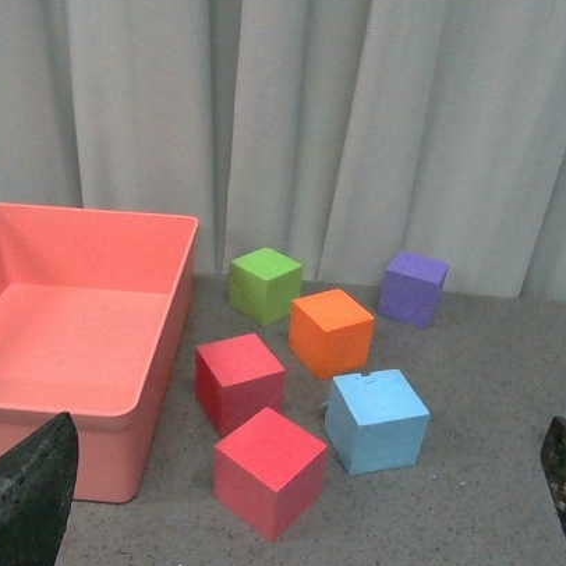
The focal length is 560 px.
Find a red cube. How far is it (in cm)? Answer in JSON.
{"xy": [269, 463], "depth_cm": 38.8}
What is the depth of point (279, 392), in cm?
48.8
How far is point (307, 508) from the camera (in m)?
0.43
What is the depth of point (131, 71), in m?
0.62
